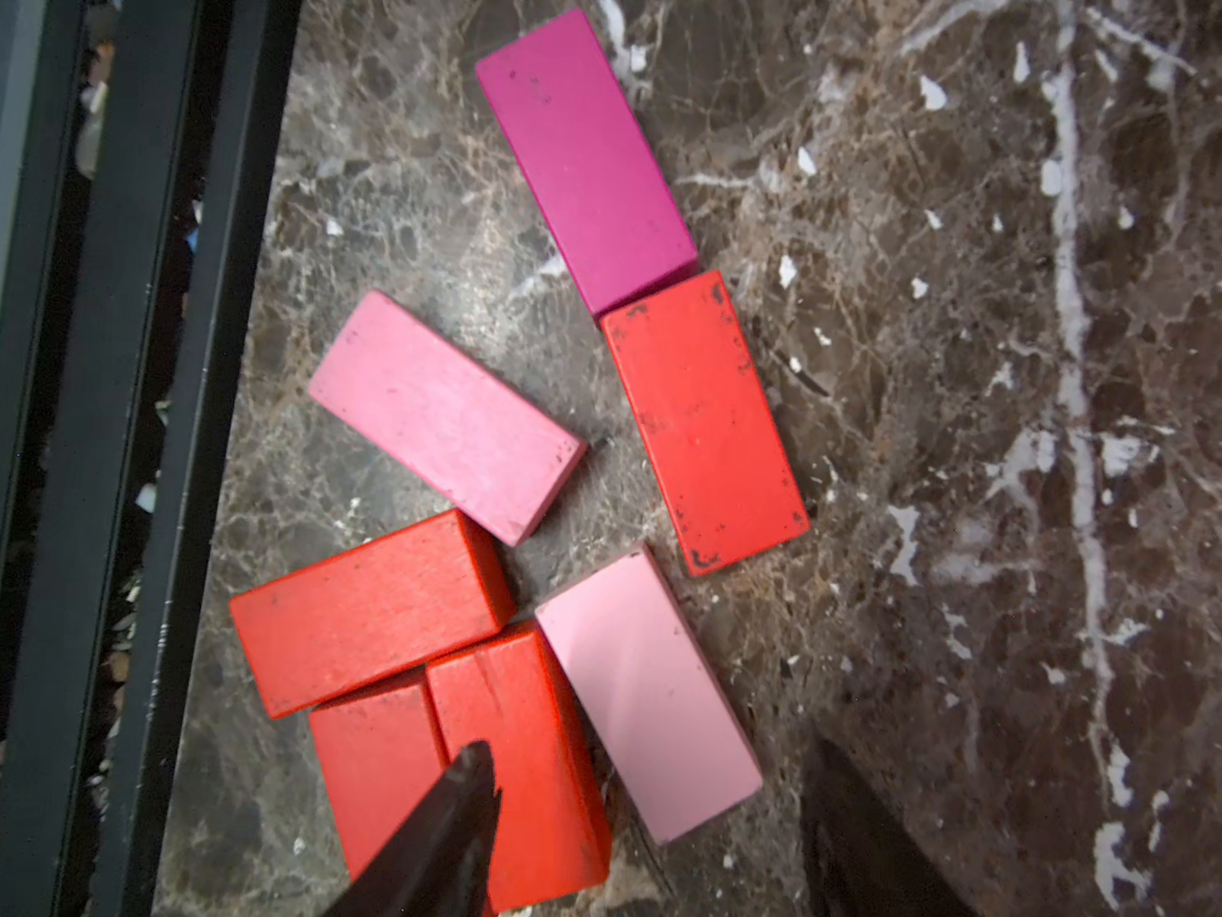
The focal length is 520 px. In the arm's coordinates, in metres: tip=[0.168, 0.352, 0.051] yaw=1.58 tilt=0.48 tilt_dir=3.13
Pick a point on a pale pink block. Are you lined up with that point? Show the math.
Pale pink block: pixel (647, 699)
Spot straight below the gripper: (646, 702)
Gap right in the image ≈ 0.001 m
Gap up in the image ≈ 0.001 m
Image right, in the arm's axes = (cos(yaw), sin(yaw)) = (cos(1.58), sin(1.58)) = (-0.009, 1.000)
Image up, in the arm's axes = (-sin(yaw), cos(yaw)) = (-1.000, -0.009)
Move = gap right * image right + gap up * image up = 0.001 * (-0.009, 1.000) + 0.001 * (-1.000, -0.009) = (-0.001, 0.001) m
Target = tip + move = (0.168, 0.352) + (-0.001, 0.001) = (0.167, 0.353) m
Length of the move = sqrt((-0.001)^2 + 0.001^2) = 0.001 m
Lined up (within 0.02 m)? 0.001 < 0.02, so yes
